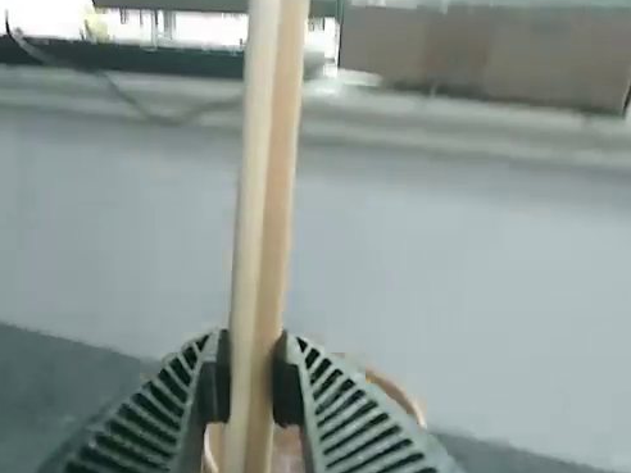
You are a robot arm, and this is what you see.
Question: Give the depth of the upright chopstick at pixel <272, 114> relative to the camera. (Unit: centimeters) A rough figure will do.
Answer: 12 cm, roughly.

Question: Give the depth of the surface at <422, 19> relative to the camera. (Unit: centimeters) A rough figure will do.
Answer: 36 cm, roughly.

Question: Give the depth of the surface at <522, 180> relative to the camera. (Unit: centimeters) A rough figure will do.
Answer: 38 cm, roughly.

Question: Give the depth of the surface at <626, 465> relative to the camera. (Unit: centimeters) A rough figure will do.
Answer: 43 cm, roughly.

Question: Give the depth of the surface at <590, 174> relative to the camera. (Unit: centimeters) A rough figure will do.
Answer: 37 cm, roughly.

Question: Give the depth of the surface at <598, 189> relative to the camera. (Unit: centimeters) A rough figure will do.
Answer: 37 cm, roughly.

